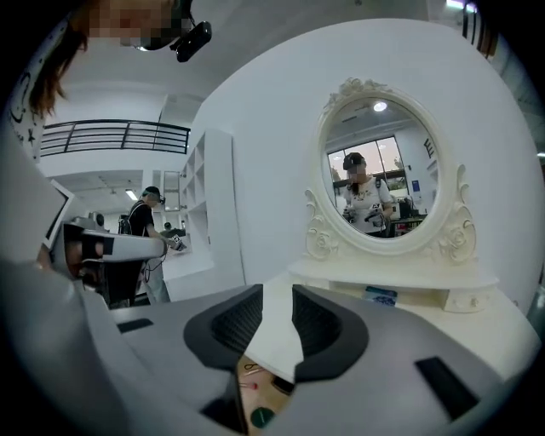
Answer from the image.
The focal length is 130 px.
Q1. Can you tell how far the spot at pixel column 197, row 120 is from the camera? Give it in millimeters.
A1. 2034 millimeters.

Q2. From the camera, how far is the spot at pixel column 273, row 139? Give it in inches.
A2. It's about 27.9 inches away.

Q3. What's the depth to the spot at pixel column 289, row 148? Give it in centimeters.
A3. Roughly 63.5 centimeters from the viewpoint.

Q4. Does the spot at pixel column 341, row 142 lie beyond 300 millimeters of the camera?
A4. yes

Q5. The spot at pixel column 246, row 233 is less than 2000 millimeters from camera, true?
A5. yes

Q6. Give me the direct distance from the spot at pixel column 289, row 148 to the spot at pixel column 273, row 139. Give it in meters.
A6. Estimated: 0.159 meters.

